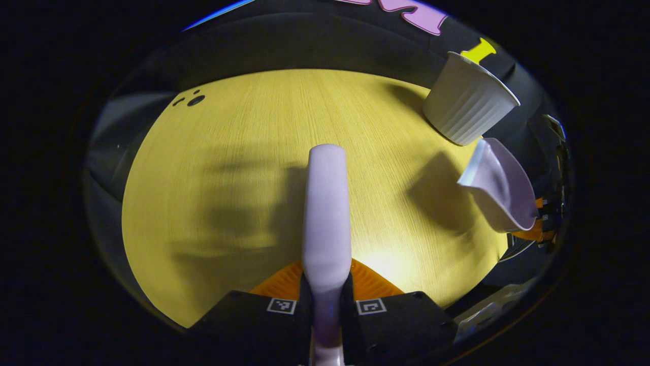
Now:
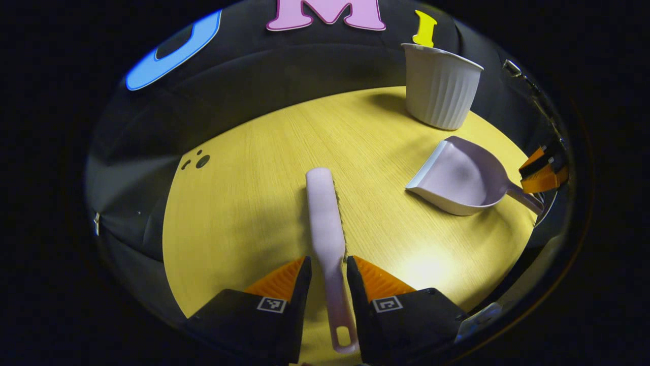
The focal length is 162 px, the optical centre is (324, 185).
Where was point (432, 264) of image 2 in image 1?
[400, 267]
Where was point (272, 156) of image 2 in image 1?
[269, 110]
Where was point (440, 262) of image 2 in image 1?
[408, 267]
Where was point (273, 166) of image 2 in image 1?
[267, 120]
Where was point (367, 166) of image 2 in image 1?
[365, 148]
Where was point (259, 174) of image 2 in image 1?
[249, 124]
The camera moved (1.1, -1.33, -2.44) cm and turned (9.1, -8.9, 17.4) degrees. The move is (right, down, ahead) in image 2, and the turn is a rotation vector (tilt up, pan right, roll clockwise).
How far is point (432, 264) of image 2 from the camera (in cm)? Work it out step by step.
In image 1: (400, 267)
Lens distortion: too large to triangulate
Depth by eye: about 14.6 cm
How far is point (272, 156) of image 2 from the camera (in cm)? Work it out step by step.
In image 1: (269, 110)
Lens distortion: too large to triangulate
Depth by eye: about 28.4 cm
